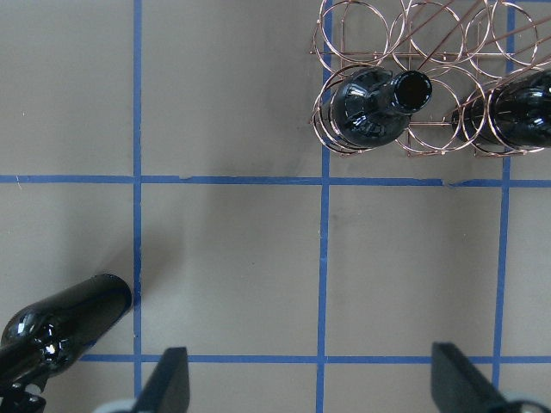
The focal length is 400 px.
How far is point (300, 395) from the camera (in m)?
0.537
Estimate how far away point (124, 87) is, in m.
0.512
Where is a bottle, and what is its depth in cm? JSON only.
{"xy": [366, 115], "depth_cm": 33.7}
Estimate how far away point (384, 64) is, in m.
0.512
